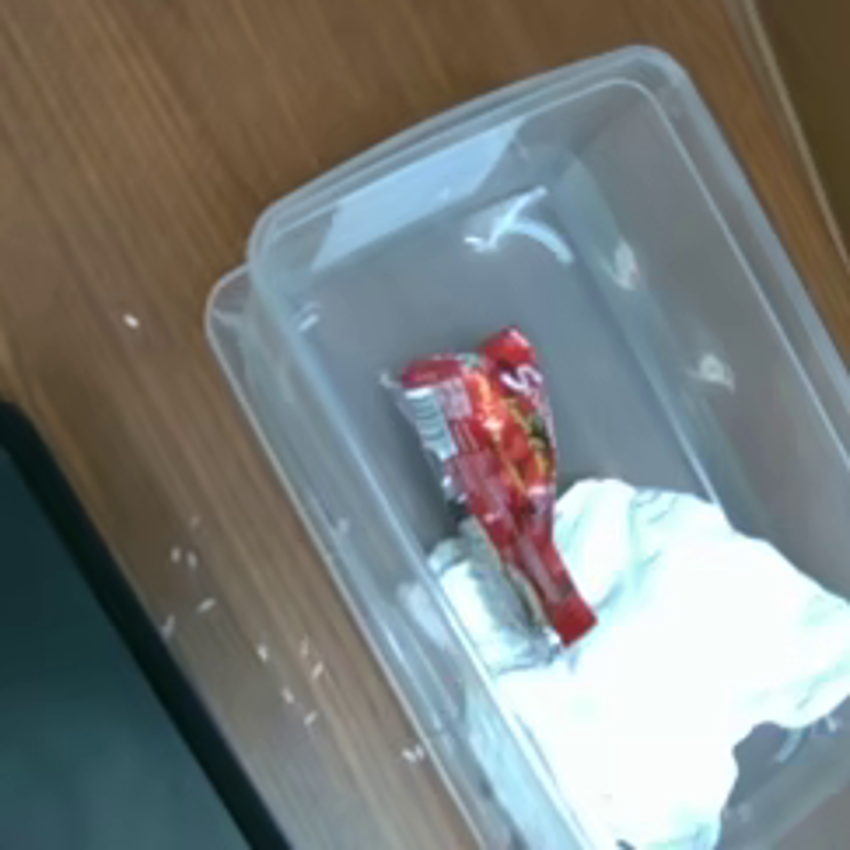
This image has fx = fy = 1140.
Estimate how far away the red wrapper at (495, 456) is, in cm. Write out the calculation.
True size ≈ 12.3 cm
Opposite edges: (460, 353), (558, 634)
Size in the image = √((558 - 460)² + (634 - 353)²) = 298 px
Distance = focal length × true size / size in the image = 1140 × 12.3 / 298 = 47.1 cm
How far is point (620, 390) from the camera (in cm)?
51.4
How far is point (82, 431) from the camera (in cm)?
43.8
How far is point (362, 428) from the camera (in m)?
0.472
